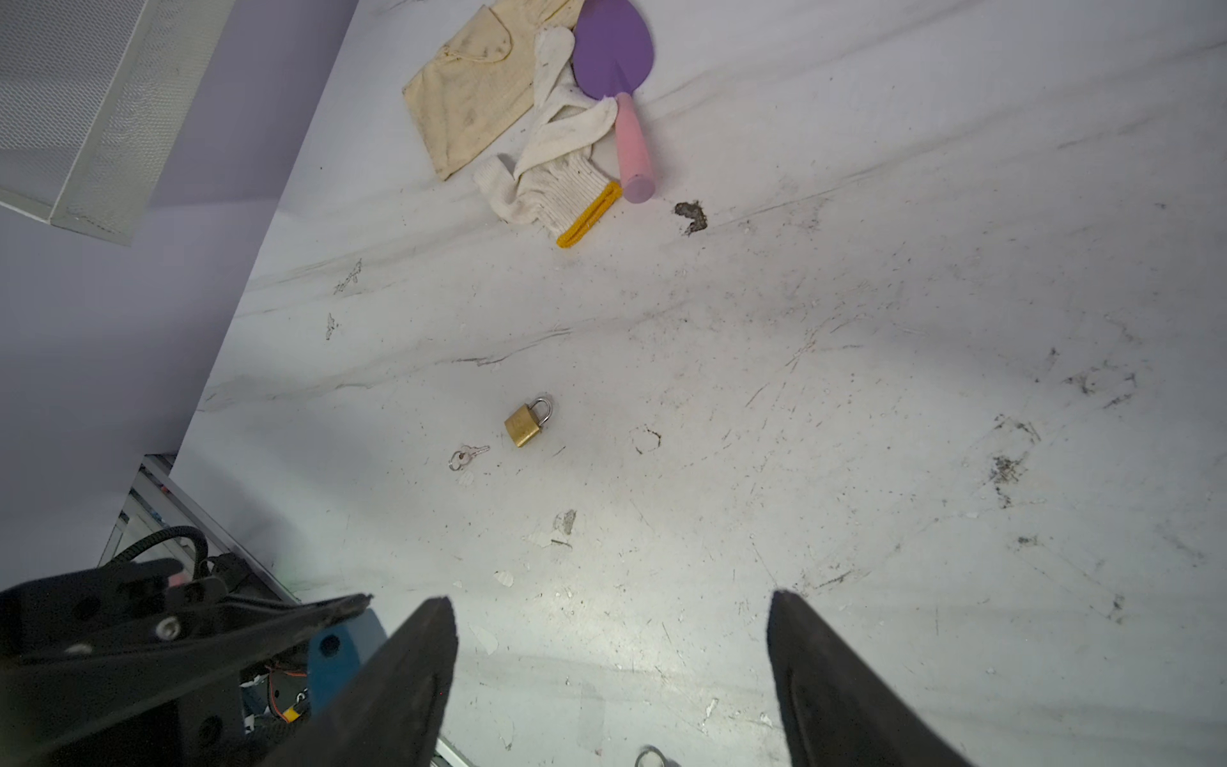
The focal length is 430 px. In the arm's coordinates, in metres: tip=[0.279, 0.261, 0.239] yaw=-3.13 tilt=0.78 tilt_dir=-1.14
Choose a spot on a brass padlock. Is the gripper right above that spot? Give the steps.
Brass padlock: pixel (521, 424)
Spot straight below the gripper: (723, 523)
Error right in the image ≈ -0.155 m
Error up in the image ≈ 0.070 m
Image right, in the arm's axes = (cos(yaw), sin(yaw)) = (cos(-3.13), sin(-3.13)) = (-1.000, -0.012)
Image up, in the arm's axes = (-sin(yaw), cos(yaw)) = (0.012, -1.000)
Move = error right · image right + error up · image up = -0.155 · (-1.000, -0.012) + 0.070 · (0.012, -1.000) = (0.156, -0.068) m
Goal = tip + move = (0.279, 0.261) + (0.156, -0.068) = (0.435, 0.193) m
Distance to move = √(0.156² + (-0.068)²) = 0.170 m
Lined up (within 0.02 m)? 0.170 ≥ 0.02, so no
